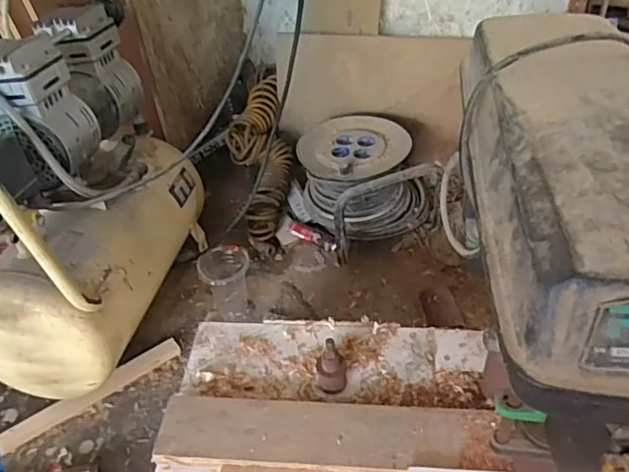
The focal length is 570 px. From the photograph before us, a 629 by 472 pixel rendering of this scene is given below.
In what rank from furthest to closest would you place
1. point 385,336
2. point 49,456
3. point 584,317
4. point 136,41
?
1. point 136,41
2. point 49,456
3. point 385,336
4. point 584,317

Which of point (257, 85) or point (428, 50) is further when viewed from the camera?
point (257, 85)

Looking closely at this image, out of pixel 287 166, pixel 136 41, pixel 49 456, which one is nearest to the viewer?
pixel 49 456

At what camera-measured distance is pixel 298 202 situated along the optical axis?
3.910 feet

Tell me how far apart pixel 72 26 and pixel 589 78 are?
0.76 metres

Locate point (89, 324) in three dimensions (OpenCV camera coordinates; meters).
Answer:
(-0.304, 0.119, 0.767)

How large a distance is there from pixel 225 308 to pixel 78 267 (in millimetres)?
310

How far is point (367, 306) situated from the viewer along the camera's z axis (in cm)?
104.0

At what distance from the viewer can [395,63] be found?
118.2cm

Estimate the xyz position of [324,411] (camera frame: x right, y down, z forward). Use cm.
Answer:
(1.1, 19.1, 61.7)

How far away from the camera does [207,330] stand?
0.74 meters

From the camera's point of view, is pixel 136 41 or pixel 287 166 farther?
pixel 287 166

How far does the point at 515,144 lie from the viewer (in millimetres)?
355

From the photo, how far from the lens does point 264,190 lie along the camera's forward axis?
1.16m

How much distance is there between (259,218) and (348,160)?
0.23 m

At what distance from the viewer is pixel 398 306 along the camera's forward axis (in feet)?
3.38

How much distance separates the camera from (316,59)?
3.954ft

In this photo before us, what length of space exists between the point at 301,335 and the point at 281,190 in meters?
0.51

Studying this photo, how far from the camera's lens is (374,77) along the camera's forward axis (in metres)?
1.21

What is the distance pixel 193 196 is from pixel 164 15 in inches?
14.60

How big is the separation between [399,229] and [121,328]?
1.823 feet

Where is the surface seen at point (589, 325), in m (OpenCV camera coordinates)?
(0.130, 0.042, 0.270)

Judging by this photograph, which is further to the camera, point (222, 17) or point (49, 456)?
point (222, 17)
